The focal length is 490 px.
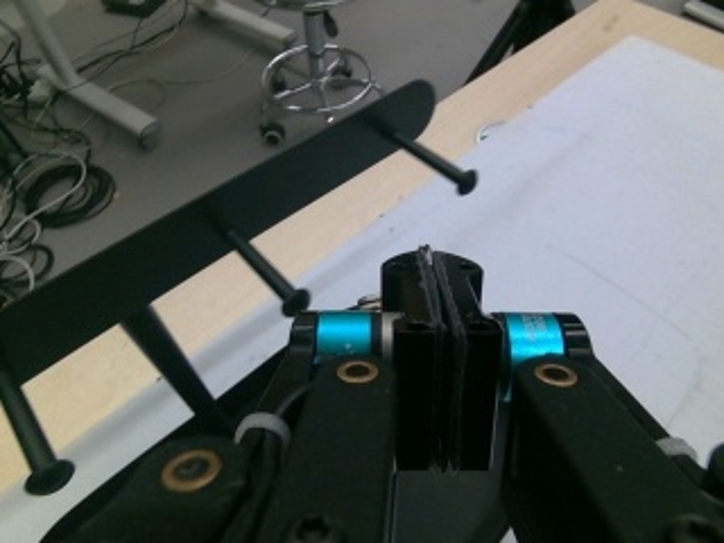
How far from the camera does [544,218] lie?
0.385 metres

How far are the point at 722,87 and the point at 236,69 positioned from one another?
5.079 feet

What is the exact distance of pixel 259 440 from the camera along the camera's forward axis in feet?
0.213

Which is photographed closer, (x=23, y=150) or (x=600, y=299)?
(x=600, y=299)

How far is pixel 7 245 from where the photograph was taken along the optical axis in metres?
1.274

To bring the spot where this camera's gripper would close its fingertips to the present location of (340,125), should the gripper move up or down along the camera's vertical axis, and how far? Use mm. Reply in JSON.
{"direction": "up", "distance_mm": 55}

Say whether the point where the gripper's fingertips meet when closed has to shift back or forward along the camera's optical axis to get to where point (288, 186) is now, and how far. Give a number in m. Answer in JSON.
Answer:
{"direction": "forward", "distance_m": 0.045}

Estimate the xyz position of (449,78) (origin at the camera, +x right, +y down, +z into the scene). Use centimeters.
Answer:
(29.1, -64.4, 162.2)

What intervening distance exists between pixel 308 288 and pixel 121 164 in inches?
51.55

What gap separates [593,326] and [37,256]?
1.340 meters

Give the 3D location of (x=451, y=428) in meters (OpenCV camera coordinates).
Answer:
(0.016, 0.027, 0.084)

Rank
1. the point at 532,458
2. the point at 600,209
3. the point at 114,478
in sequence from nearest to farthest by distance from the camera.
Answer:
the point at 532,458, the point at 114,478, the point at 600,209

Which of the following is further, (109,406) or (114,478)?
(109,406)

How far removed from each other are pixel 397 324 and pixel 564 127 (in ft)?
1.415

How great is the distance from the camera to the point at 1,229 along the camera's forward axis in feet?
4.275

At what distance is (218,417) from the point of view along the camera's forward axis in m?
0.261

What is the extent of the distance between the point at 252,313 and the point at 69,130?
1.499 metres

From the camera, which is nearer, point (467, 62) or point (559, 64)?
point (559, 64)

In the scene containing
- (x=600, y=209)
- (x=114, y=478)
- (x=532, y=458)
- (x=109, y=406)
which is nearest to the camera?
(x=532, y=458)

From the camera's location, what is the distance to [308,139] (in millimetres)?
155

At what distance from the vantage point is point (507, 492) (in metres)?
0.075

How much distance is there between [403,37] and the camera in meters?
1.772

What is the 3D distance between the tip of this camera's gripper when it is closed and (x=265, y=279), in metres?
0.045

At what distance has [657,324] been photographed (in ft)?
1.074

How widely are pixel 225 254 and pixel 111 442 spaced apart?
0.207 m

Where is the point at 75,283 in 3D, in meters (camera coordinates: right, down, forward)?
(-0.073, 0.003, 0.129)

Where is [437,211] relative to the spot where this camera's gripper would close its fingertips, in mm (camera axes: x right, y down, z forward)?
(47, -55, 277)
